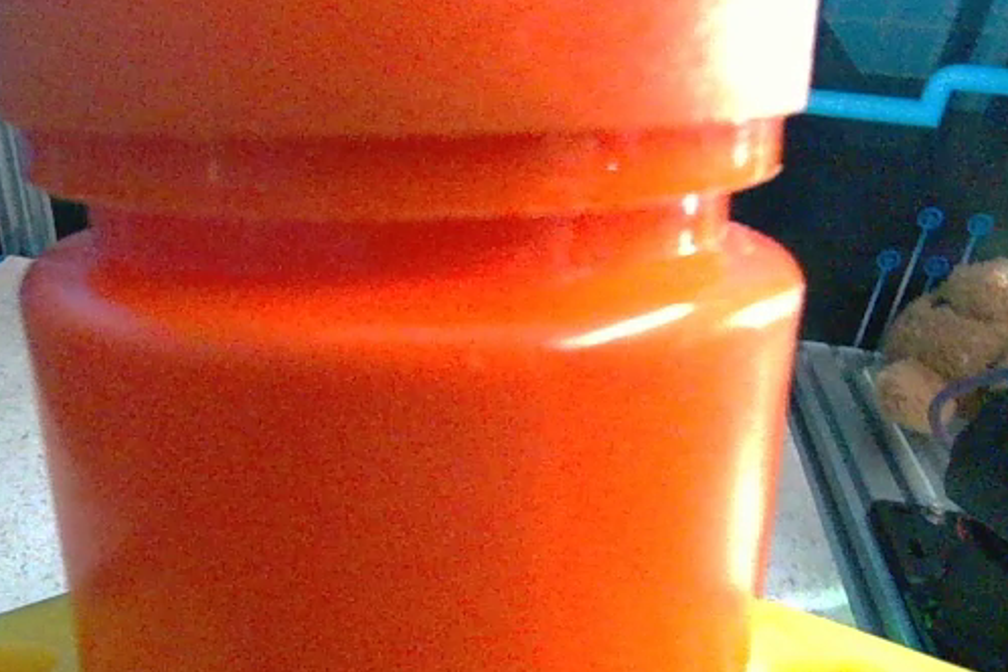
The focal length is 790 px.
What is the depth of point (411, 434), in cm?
4.4
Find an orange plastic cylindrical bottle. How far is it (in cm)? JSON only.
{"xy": [413, 332], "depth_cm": 4.3}
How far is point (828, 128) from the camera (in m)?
0.601
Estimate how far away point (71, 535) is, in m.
0.054
